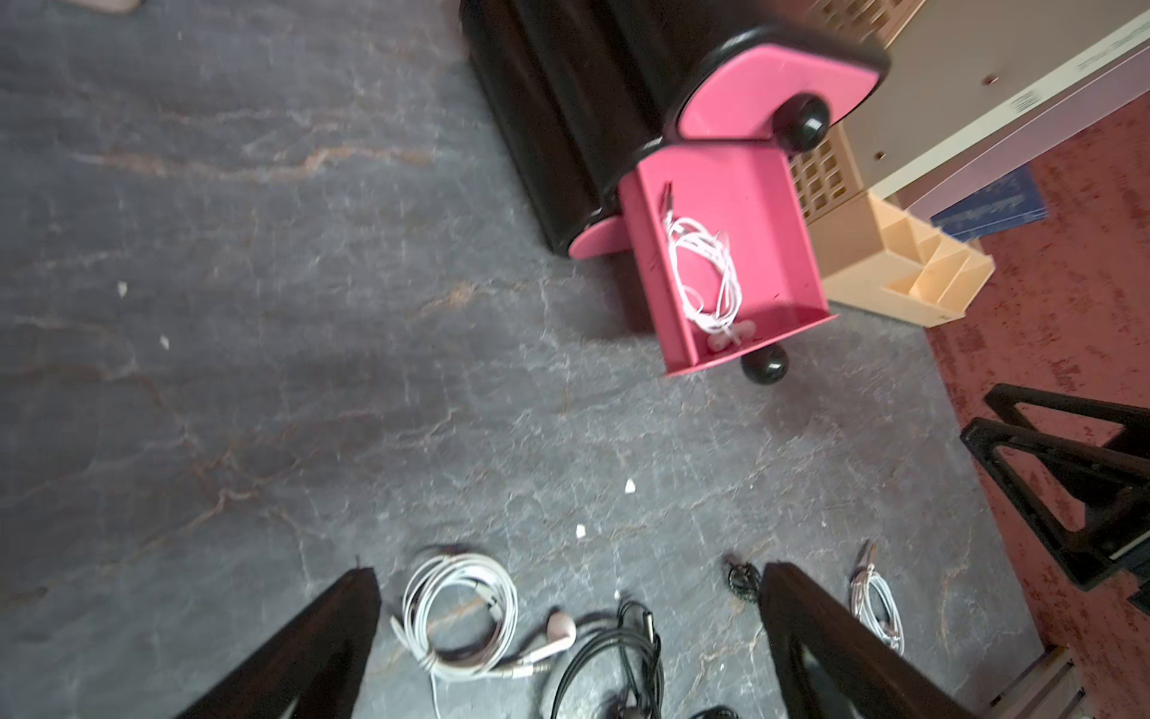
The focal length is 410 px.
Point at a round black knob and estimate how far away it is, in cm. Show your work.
Position in the image: (800, 123)
Edge pixels: (783, 104), (821, 142)
Apparent size = sqrt((821 - 783)^2 + (142 - 104)^2) = 54 px
Real size: about 2.9 cm
Depth = focal length * real size / apparent size = 410 * 2.9 / 54 = 22.0 cm
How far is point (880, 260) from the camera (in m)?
0.413
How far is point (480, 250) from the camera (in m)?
0.284
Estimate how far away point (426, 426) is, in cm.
23.1
